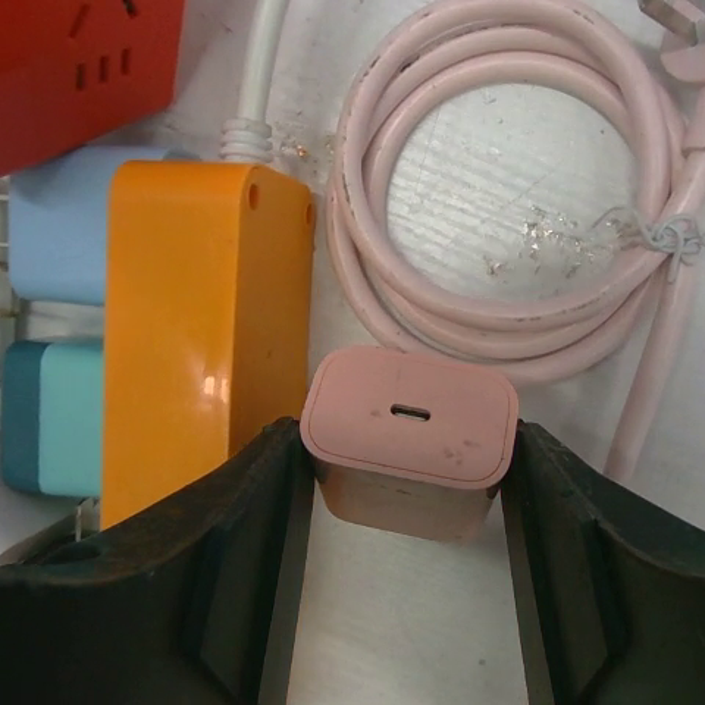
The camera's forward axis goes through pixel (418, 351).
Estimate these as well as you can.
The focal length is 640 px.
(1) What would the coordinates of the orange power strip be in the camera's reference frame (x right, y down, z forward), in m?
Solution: (-0.046, -0.004, 0.134)
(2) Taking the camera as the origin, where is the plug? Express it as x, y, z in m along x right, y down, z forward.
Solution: (-0.002, 0.017, 0.125)
